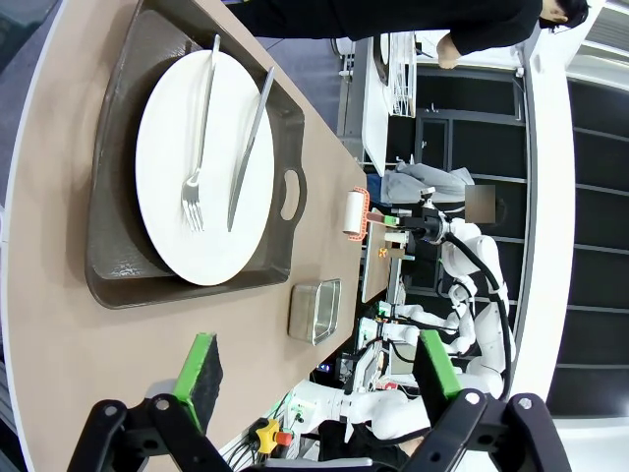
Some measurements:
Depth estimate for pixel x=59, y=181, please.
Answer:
8.5 inches
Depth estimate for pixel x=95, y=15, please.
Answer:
8.3 inches
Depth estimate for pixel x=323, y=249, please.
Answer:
33.1 inches
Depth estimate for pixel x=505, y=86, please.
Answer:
158.9 inches
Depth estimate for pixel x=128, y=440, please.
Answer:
3.4 inches
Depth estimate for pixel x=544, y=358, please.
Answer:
136.5 inches
